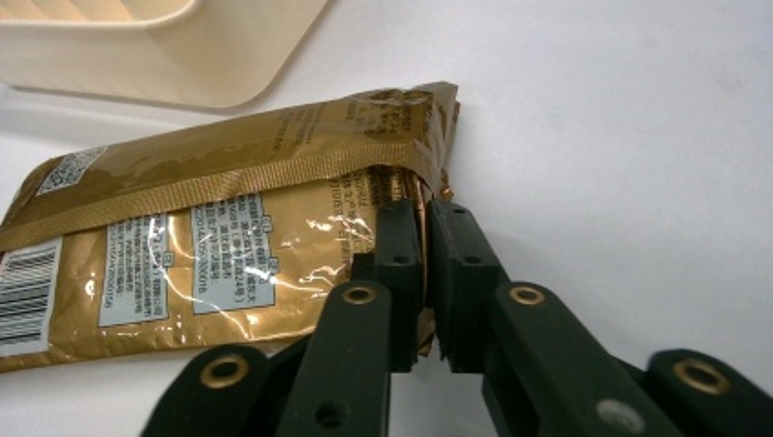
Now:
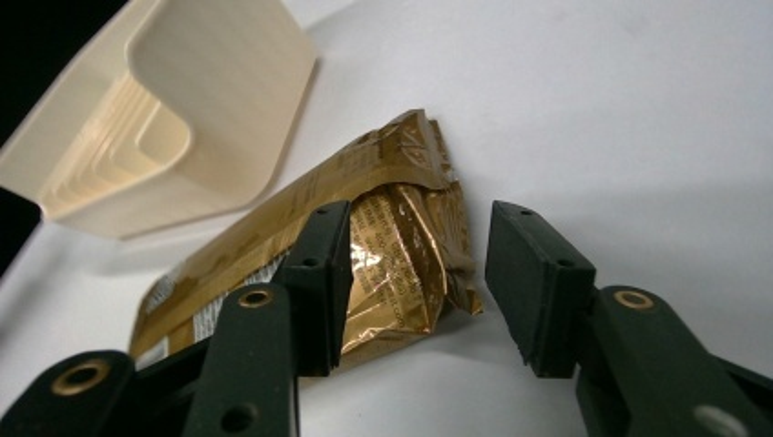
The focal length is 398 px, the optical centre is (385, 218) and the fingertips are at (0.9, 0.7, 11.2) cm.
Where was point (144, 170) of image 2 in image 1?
[107, 16]
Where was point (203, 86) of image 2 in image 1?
out of view
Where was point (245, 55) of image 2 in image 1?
out of view
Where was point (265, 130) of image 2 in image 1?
[279, 27]
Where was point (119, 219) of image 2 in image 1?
[28, 62]
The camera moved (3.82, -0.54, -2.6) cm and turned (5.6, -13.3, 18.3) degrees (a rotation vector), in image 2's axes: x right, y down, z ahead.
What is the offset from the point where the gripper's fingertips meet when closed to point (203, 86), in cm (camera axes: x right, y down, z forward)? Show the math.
In image 1: out of view, so can't triangulate
Depth by eye ≈ 18.3 cm
Right of the camera = (x - centre x) × depth / focal length = (203 - 385) × 18.3 / 398 = -8.4 cm
Down from the camera = (y - centre y) × depth / focal length = (86 - 218) × 18.3 / 398 = -6.1 cm
From the fingertips = (right, down, depth) - fingertips = (-8.4, -6.1, 18.3) - (0.9, 0.7, 11.2) = (-9.3, -6.8, 7.1) cm
Between the fingers? no
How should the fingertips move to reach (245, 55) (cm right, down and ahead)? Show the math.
In image 1: out of view, so can't triangulate
Depth by eye ≈ 20.7 cm
Right of the camera = (x - centre x) × depth / focal length = (245 - 385) × 20.7 / 398 = -7.3 cm
Down from the camera = (y - centre y) × depth / focal length = (55 - 218) × 20.7 / 398 = -8.5 cm
From the fingertips = (right, down, depth) - fingertips = (-7.3, -8.5, 20.7) - (0.9, 0.7, 11.2) = (-8.2, -9.2, 9.5) cm
Between the fingers? no
